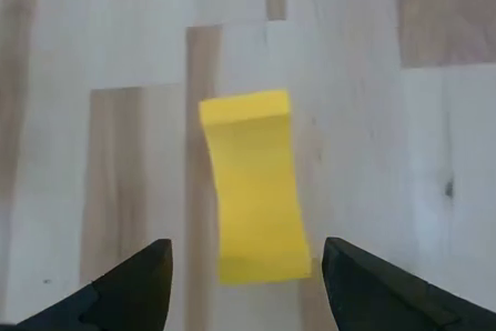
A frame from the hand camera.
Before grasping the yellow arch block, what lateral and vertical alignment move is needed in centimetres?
0.4 cm to the right / 1.4 cm up
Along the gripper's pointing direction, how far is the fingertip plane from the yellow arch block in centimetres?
Approx. 2.3 cm
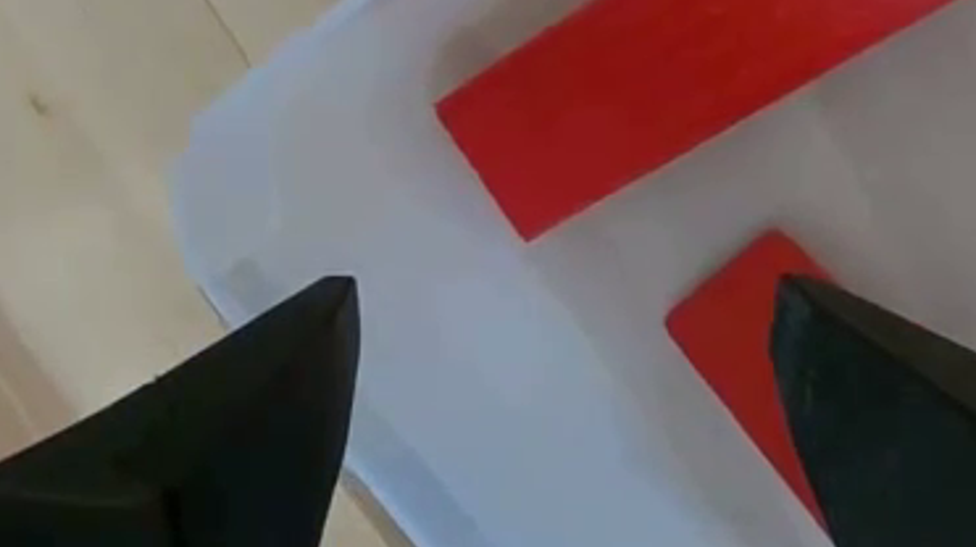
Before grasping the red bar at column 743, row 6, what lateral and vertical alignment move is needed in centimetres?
2.8 cm to the right / 3.4 cm up
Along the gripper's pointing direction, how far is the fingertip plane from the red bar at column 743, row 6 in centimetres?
Approx. 3.1 cm
